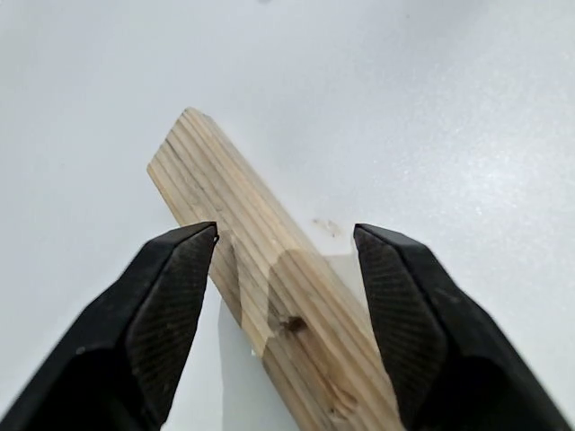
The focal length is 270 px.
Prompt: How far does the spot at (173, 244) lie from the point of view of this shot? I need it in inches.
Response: 2.8 inches

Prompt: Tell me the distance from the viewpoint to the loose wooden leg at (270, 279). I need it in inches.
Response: 4.1 inches

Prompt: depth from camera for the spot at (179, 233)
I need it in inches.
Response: 3.4 inches

